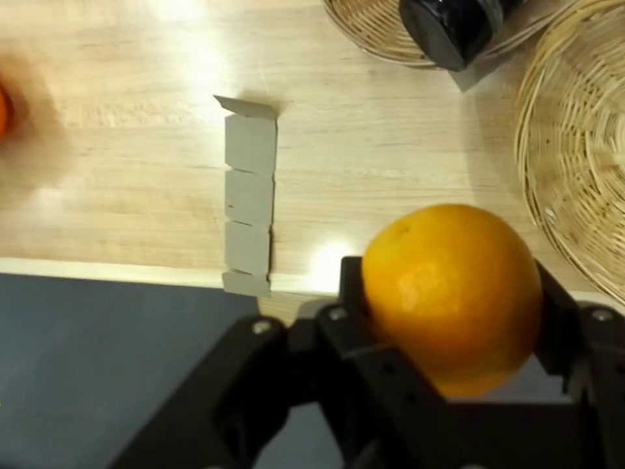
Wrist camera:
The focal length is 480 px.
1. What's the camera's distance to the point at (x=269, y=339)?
110 millimetres
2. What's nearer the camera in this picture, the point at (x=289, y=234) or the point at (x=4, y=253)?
The point at (x=289, y=234)
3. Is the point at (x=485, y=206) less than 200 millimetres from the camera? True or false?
False
